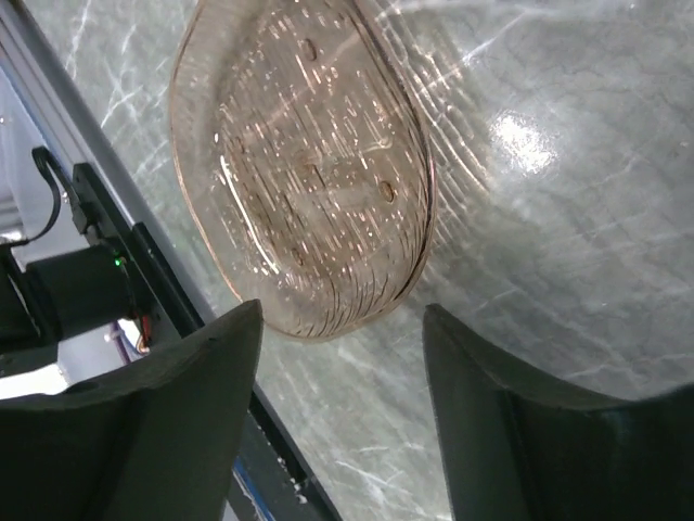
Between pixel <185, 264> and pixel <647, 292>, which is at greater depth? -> pixel <185, 264>
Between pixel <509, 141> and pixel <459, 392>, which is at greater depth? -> pixel <509, 141>
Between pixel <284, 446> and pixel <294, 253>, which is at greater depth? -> pixel <284, 446>
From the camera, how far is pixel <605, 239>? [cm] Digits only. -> 11.8
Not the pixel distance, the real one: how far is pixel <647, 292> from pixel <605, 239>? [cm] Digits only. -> 1.8
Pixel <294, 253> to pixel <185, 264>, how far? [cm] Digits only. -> 12.5
